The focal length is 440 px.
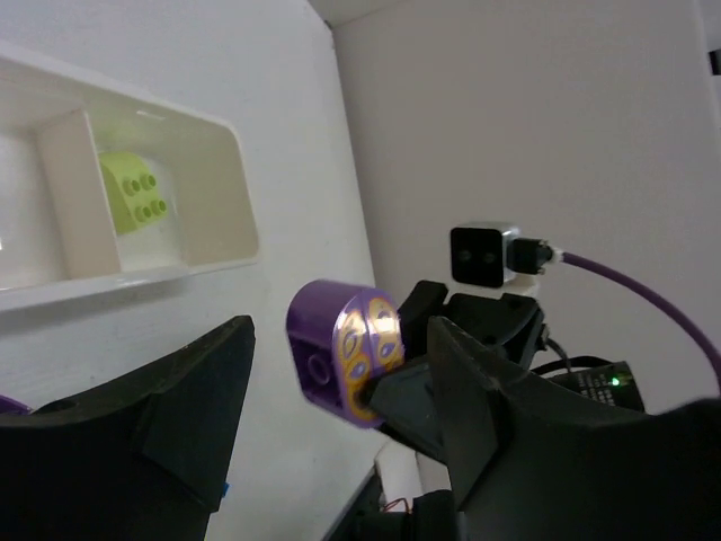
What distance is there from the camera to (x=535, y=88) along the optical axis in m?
0.700

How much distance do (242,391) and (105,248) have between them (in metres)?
0.133

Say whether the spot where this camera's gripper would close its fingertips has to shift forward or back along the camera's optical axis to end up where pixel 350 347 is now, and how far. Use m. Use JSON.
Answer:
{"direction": "forward", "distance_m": 0.026}

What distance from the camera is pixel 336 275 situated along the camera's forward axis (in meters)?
0.591

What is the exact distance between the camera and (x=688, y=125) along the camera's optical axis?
0.640 m

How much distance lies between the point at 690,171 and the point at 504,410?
748 mm

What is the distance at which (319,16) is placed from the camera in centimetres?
76.2

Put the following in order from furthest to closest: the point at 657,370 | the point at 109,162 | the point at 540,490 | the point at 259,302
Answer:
1. the point at 657,370
2. the point at 259,302
3. the point at 109,162
4. the point at 540,490

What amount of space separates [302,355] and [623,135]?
0.684 meters

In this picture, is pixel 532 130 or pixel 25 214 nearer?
pixel 25 214

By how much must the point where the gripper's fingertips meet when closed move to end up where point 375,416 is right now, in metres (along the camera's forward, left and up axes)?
(0.041, -0.011, -0.044)

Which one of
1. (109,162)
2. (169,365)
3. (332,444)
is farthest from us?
(332,444)

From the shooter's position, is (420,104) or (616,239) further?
(420,104)

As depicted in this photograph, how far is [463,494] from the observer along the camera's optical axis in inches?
4.16

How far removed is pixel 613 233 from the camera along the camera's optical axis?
2.212 feet

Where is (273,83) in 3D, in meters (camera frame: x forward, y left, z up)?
(0.512, 0.105, 0.225)

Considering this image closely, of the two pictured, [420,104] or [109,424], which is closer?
[109,424]

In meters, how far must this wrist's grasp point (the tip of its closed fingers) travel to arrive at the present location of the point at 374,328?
0.037

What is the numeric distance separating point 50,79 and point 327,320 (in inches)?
6.11

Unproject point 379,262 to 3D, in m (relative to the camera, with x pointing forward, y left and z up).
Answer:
(0.788, -0.029, 0.026)

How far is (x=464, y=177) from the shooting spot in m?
0.740

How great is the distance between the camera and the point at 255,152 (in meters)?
0.445

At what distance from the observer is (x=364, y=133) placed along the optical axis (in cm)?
79.2

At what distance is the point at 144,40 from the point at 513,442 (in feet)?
1.218

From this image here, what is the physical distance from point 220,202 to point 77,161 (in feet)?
0.338

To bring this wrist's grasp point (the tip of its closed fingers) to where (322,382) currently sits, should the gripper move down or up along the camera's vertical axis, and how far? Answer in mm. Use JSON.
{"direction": "down", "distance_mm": 28}

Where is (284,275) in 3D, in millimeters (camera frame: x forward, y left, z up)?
(459, 82, 1)
